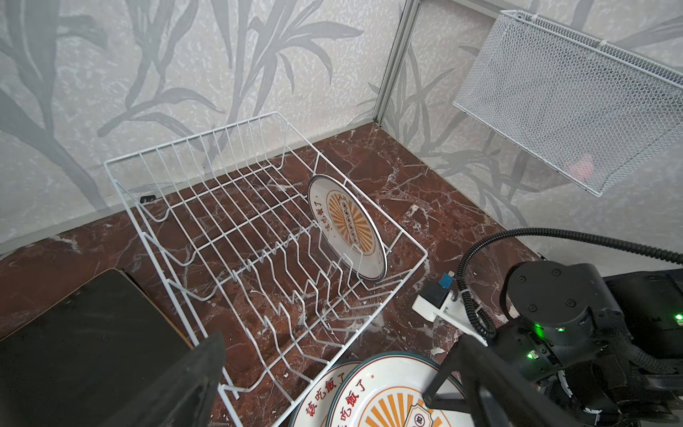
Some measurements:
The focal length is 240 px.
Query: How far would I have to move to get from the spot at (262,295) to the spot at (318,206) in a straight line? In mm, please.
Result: roughly 181 millimeters
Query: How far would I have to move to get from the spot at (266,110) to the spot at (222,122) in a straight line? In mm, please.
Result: roughly 110 millimeters
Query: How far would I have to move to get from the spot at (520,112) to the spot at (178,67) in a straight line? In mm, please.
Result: roughly 744 millimeters
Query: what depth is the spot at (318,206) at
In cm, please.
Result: roughly 46.8 centimeters
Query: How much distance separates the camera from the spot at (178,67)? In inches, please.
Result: roughly 16.7 inches
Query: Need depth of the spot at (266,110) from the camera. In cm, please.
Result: roughly 59.6 centimeters
